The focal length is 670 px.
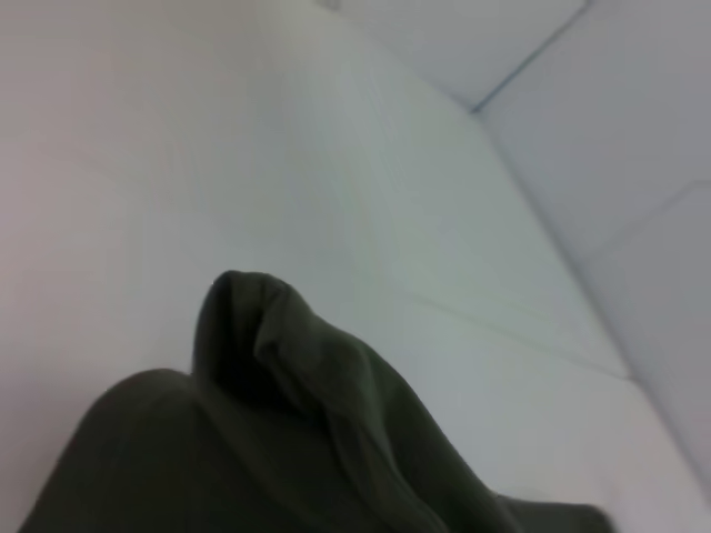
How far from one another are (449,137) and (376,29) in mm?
202

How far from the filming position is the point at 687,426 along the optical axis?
902 millimetres

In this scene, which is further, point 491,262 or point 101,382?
point 491,262

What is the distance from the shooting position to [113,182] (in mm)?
416

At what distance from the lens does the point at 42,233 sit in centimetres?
34.9

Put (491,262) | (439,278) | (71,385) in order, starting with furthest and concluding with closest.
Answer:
1. (491,262)
2. (439,278)
3. (71,385)

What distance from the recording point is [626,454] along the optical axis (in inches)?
29.01

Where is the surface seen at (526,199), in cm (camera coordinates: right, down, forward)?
(30.2, -12.2, 115.3)

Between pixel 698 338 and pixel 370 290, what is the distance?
1.904 ft

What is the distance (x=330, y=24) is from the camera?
96.6 cm

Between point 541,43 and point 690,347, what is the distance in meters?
0.580

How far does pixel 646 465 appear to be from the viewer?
76.2 centimetres

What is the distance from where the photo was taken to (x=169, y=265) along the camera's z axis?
402mm

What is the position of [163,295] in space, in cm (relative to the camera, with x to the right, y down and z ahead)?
(-10.4, 1.4, 38.3)

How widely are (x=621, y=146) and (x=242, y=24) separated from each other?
63.7 cm

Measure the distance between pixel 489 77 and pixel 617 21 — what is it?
22.1 cm

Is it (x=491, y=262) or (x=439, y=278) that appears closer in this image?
(x=439, y=278)

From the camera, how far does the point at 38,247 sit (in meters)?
0.342

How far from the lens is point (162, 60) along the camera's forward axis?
1.841 feet

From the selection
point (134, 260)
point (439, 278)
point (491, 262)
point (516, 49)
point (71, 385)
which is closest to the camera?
point (71, 385)

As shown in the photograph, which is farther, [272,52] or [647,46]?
[647,46]

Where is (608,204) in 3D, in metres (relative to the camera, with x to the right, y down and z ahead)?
(0.403, -0.103, 1.058)

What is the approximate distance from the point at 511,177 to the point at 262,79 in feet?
2.043
